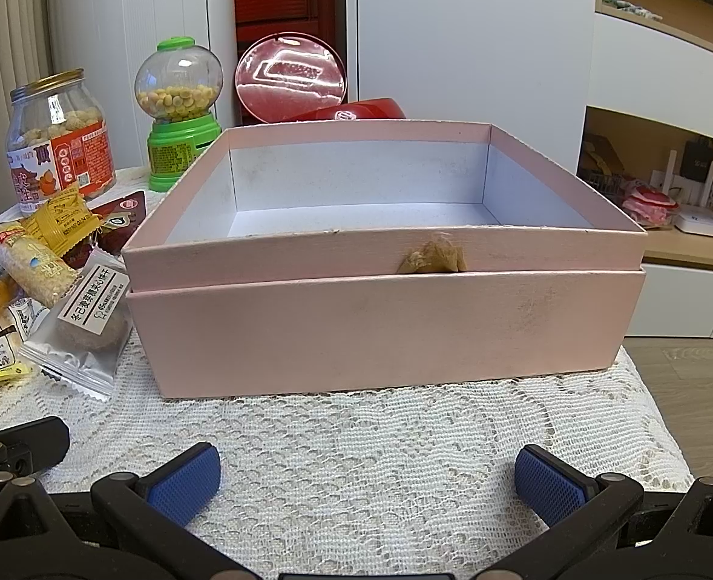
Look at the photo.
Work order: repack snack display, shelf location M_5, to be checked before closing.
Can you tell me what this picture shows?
A robot gripper faces an open box on a lace-covered table, with packaged snacks, a jar and a small dispenser to the left and cabinets behind.

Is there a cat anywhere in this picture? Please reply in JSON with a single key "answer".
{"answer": "no"}

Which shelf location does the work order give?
M_5

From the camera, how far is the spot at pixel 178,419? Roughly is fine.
163 millimetres.

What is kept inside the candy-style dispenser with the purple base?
The base is green; it holds small yellowish pieces.

